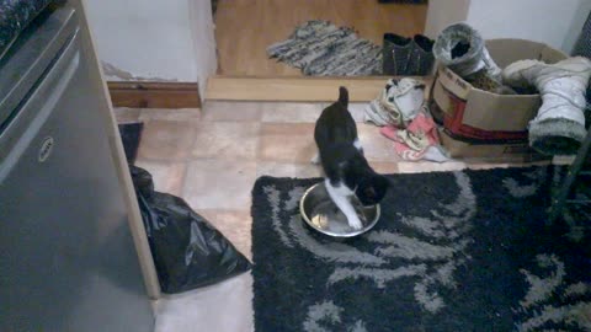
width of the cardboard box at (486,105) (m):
0.5
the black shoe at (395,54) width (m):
0.1
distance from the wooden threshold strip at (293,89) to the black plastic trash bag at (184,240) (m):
1.0
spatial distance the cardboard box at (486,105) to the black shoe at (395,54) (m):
0.6
